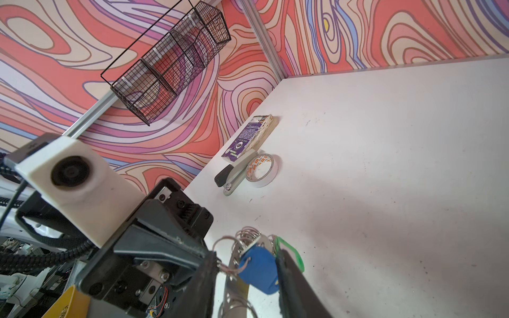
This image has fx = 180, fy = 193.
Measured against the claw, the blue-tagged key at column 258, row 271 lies right.
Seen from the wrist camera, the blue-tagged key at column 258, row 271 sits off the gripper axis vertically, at 2.0 cm down.
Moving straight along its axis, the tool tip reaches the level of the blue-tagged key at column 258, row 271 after 0.7 cm.
